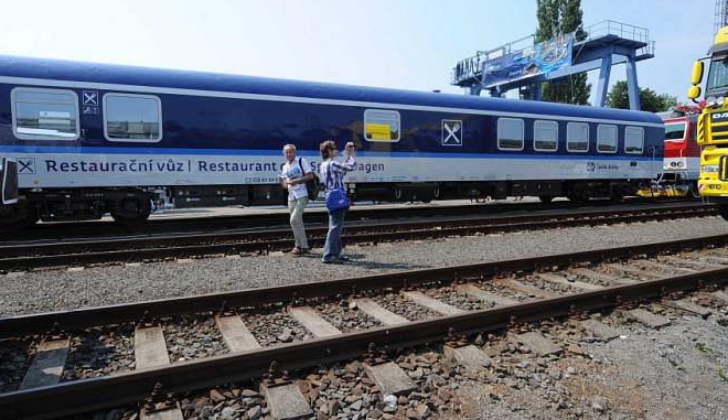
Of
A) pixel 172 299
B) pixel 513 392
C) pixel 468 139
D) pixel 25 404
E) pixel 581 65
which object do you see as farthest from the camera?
pixel 581 65

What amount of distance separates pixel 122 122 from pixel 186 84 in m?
1.62

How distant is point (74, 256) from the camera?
6.33 metres

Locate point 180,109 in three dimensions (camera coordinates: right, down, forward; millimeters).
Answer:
(-4108, -2244, 9690)

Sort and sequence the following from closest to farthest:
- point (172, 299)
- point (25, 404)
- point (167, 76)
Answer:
1. point (25, 404)
2. point (172, 299)
3. point (167, 76)

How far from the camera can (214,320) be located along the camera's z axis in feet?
13.7

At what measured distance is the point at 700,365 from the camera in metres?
3.82

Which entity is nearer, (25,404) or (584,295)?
(25,404)

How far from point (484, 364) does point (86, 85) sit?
30.2 ft

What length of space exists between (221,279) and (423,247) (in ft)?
12.2

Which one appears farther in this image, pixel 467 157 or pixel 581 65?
pixel 581 65

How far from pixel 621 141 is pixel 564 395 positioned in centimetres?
1569

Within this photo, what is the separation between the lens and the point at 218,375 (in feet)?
10.0

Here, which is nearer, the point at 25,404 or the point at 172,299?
the point at 25,404

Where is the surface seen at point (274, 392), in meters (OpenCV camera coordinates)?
(-0.60, 1.21, 2.97)

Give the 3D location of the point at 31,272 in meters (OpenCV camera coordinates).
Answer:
(-4.48, 0.85, 5.78)

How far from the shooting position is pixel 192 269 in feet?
20.1

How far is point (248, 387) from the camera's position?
3076 millimetres

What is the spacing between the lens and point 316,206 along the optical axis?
15.3m

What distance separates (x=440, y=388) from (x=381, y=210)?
35.5ft

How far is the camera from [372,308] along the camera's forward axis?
181 inches

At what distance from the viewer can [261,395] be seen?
2981mm

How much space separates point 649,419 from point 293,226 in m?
5.21
